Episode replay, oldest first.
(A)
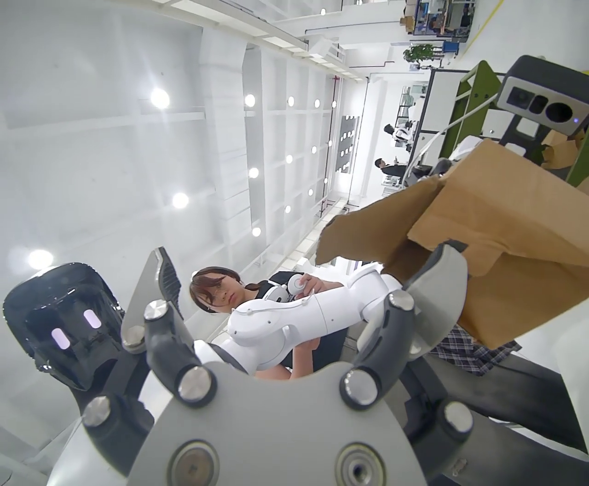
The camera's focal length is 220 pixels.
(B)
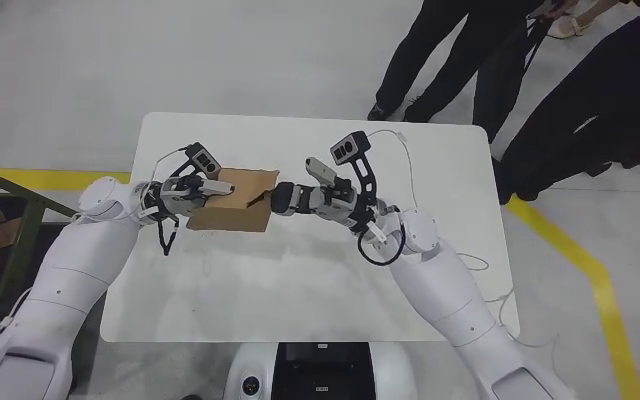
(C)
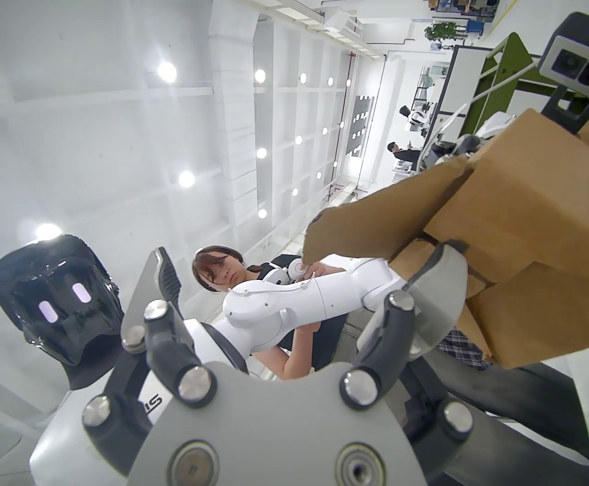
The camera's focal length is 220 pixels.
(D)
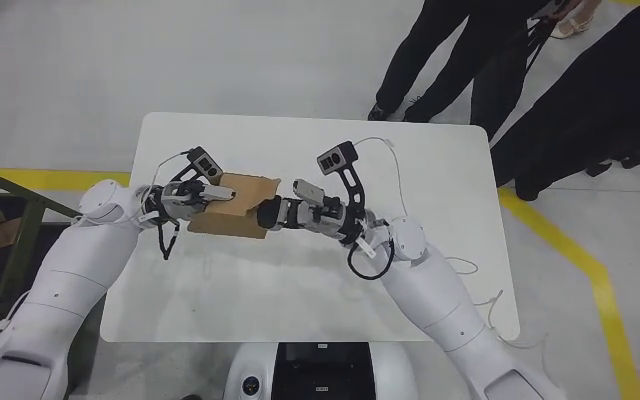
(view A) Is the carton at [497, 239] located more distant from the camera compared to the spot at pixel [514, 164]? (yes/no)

no

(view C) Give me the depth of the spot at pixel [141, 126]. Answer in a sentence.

The estimated depth of the spot at pixel [141, 126] from the camera is 318 centimeters.

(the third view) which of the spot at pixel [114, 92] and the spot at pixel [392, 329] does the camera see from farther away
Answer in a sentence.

Of the spot at pixel [114, 92] and the spot at pixel [392, 329], the one farther from the camera is the spot at pixel [114, 92].

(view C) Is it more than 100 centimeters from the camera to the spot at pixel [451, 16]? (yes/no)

yes

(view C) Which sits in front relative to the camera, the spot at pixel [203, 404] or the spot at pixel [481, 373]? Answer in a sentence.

When the spot at pixel [203, 404] and the spot at pixel [481, 373] are compared by distance to the camera, the closer is the spot at pixel [203, 404].

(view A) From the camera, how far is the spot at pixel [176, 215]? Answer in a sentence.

The range from the camera to the spot at pixel [176, 215] is 389 centimeters.

